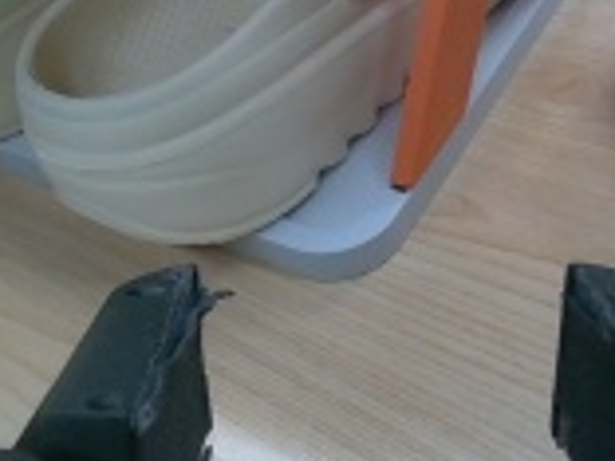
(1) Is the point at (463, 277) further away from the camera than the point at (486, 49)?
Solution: no
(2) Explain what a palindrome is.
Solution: A palindrome is a word or phrase that reads the same forwards and backwards, such as "level".
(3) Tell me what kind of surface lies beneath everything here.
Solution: It is a light brown surface with a wood-grain pattern.
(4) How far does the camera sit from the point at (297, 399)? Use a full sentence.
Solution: The scene depth at the point at (297, 399) is 224 mm.
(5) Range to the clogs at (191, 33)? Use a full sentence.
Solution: The distance from the camera to the clogs at (191, 33) is 271 mm.
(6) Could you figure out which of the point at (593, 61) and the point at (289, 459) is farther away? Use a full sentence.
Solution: Between the point at (593, 61) and the point at (289, 459), the greater distance from the camera belongs to the point at (593, 61).
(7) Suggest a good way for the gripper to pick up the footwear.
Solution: Pinch the rim gently and lift slowly.
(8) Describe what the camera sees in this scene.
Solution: A cream-colored shoe with a ridged side rests on a pale gray board or rack with a rounded corner, next to an upright orange piece. Part of another cream-colored item shows at the left edge. Two dark gripper fingers reach in from the bottom corners, above a light wood-grain surface.
